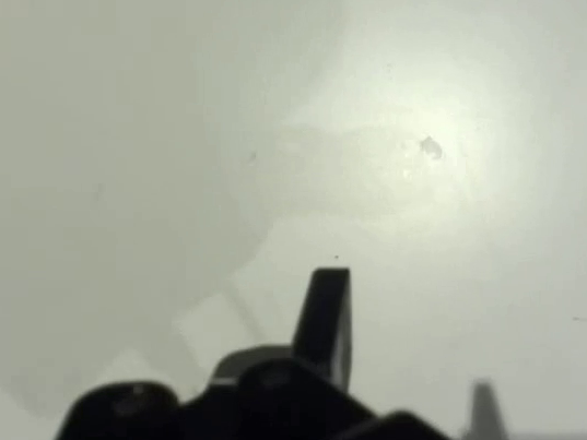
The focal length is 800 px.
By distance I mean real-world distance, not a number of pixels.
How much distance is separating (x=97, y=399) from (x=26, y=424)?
0.338 m

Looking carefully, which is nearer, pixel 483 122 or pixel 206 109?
pixel 483 122

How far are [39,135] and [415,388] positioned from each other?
22.9 centimetres

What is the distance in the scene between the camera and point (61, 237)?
0.428 m

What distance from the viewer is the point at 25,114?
1.431 ft

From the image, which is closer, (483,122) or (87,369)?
(483,122)

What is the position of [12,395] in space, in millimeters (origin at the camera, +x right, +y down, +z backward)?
(-137, 87, -429)

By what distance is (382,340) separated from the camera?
0.384 metres

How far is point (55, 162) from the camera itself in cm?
43.1

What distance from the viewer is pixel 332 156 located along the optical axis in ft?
1.295

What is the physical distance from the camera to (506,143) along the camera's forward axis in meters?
0.373

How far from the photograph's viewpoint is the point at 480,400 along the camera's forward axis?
14.58 inches

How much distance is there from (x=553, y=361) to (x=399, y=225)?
0.097 m

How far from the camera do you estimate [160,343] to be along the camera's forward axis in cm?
41.2

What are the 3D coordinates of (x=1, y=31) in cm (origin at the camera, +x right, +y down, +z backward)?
(-14.9, -9.9, -44.2)

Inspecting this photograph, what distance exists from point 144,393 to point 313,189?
0.287 m

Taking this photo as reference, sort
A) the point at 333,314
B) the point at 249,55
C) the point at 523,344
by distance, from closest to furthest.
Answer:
1. the point at 333,314
2. the point at 523,344
3. the point at 249,55

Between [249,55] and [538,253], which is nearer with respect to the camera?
[538,253]

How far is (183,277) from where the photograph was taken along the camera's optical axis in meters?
0.411

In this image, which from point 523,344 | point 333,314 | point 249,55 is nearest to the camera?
point 333,314

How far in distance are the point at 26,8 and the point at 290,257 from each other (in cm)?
19.2

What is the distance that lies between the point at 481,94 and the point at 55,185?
0.220 m

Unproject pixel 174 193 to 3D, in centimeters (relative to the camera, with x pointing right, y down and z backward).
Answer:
(-5.8, -1.3, -41.4)
